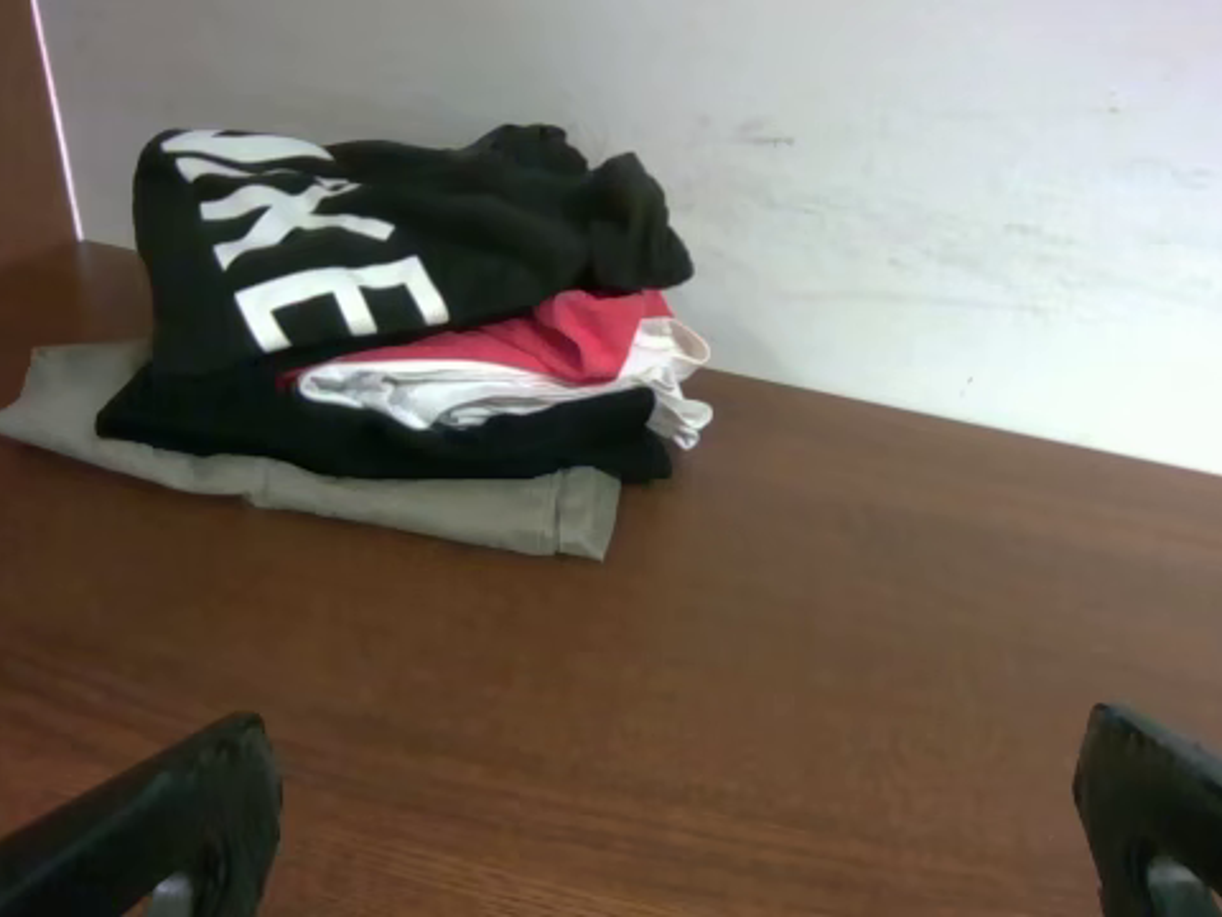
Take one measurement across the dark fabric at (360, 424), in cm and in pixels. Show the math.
Physical span: about 26.5 cm
Opposite edges: (106, 409), (657, 442)
Span in pixels = sqrt((657 - 106)^2 + (442 - 409)^2) = 552 px
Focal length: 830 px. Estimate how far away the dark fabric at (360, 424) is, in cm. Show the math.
Depth = focal length * physical span / span in pixels = 830 * 26.5 / 552 = 39.8 cm
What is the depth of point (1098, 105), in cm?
51.6
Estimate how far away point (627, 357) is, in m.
0.428
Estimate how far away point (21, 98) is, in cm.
57.5
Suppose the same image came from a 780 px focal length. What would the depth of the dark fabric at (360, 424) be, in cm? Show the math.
Depth = focal length * physical span / span in pixels = 780 * 26.5 / 552 = 37.4 cm
